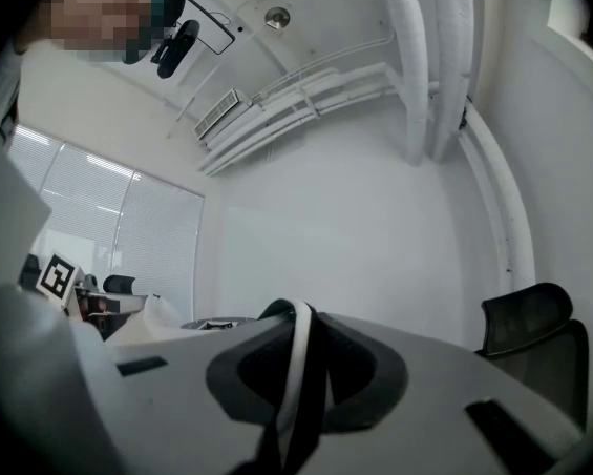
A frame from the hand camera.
Q1. What's the distance from my viewpoint to the spot at pixel <365, 304> (feet)?
A1. 3.6 feet

Q2. What's the distance from my viewpoint to the spot at pixel <435, 303> (feet)?
A2. 2.7 feet

Q3. What's the distance from my viewpoint to the spot at pixel <254, 271> (feet)?
A3. 6.0 feet

Q4. What's the distance from my viewpoint to the spot at pixel <220, 177> (feet)?
A4. 8.7 feet

Q5. What's the distance from my viewpoint to the spot at pixel <416, 106> (feet)?
A5. 1.9 feet

Q6. What's the distance from my viewpoint to the spot at pixel <345, 270> (feet)?
A6. 4.1 feet

Q7. distance from camera to the spot at pixel <303, 179> (feet)?
A7. 5.5 feet

